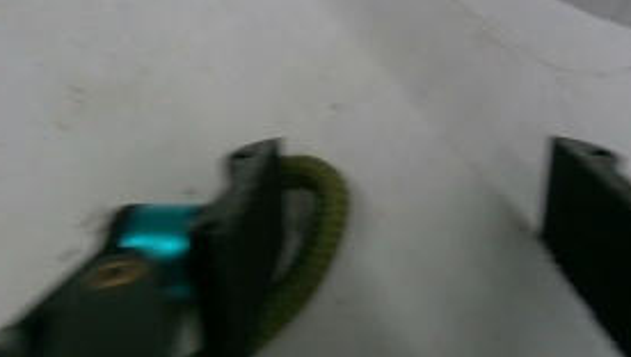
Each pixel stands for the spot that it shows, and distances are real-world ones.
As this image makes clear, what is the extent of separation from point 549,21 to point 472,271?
6.6 cm

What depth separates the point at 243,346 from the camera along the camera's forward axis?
2.90 inches

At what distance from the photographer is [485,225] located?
103mm

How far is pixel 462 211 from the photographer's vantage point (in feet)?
0.34

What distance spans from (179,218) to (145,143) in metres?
0.05

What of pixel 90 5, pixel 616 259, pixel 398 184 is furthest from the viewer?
pixel 90 5

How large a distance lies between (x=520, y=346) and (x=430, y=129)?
0.05 meters

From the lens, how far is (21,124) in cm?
12.6

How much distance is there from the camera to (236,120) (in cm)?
11.9

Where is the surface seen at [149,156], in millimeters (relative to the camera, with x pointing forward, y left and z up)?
(119, 38, 5)

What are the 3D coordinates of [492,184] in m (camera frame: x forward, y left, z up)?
(0.105, -0.039, -0.001)

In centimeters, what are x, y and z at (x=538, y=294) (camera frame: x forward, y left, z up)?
(9.7, -4.5, -2.3)

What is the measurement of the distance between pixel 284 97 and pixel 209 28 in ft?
0.10

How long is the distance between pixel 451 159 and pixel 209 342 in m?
0.06

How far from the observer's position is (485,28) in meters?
0.12

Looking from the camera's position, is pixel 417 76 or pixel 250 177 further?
pixel 417 76

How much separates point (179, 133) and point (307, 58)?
0.116ft

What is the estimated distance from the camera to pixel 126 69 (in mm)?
127

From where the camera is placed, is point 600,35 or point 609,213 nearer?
point 609,213

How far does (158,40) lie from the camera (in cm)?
12.9

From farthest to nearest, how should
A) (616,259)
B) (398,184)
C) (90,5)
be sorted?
(90,5)
(398,184)
(616,259)

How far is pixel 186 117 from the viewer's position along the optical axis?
12.1 centimetres
